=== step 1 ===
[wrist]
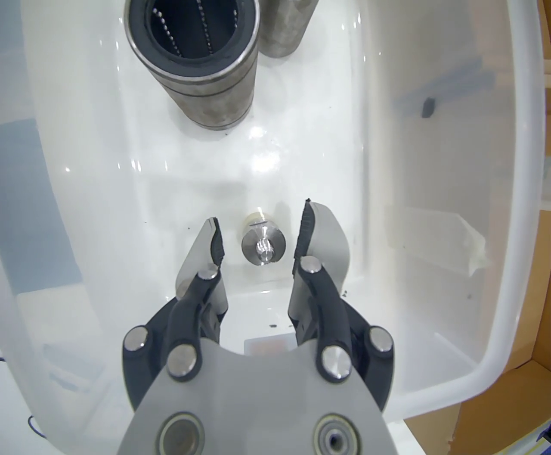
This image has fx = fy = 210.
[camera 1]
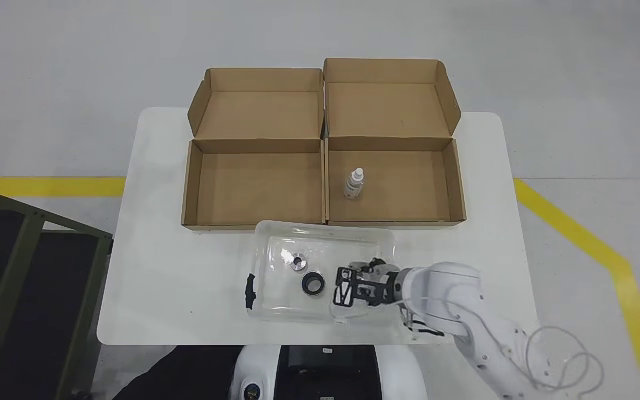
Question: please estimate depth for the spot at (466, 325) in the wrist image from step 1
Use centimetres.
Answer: about 9 cm

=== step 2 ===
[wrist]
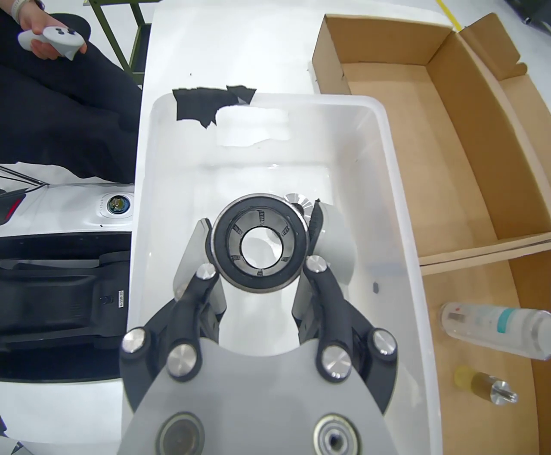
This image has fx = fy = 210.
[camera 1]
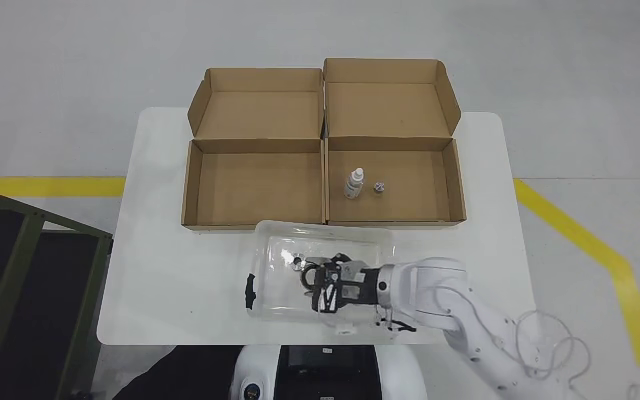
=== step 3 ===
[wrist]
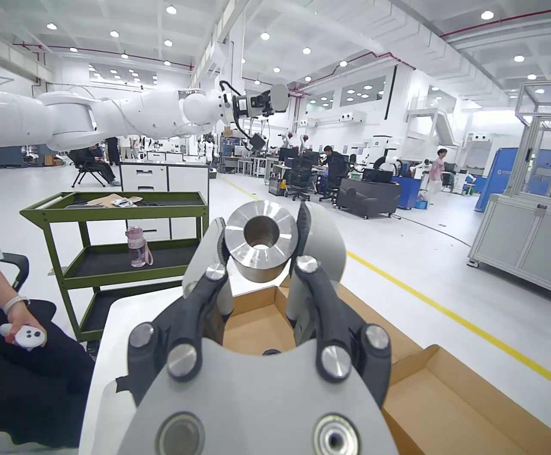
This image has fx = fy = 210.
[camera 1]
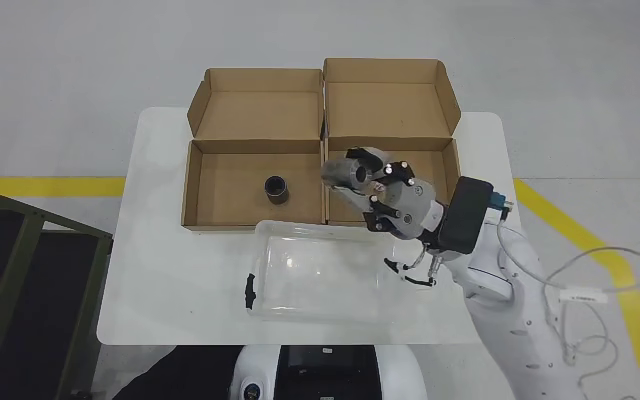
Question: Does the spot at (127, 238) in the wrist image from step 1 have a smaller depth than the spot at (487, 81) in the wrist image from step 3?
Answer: yep

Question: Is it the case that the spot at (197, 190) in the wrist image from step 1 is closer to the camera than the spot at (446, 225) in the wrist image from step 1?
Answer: nope

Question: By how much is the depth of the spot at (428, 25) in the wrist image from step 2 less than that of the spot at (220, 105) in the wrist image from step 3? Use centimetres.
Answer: 26 cm

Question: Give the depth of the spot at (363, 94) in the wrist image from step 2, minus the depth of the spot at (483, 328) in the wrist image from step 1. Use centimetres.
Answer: 21 cm

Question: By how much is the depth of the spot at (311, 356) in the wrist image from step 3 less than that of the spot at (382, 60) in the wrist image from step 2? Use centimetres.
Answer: 26 cm

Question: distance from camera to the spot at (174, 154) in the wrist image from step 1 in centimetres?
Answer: about 14 cm

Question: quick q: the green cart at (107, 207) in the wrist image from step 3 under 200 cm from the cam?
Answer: yep

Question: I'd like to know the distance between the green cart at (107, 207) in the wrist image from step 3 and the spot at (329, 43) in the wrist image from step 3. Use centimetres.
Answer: about 633 cm

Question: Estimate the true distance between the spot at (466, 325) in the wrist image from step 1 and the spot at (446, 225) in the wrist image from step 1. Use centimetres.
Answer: about 5 cm

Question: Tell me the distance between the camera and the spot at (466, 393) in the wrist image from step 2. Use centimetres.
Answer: about 20 cm

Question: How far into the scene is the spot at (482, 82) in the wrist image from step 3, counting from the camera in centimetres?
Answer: about 464 cm

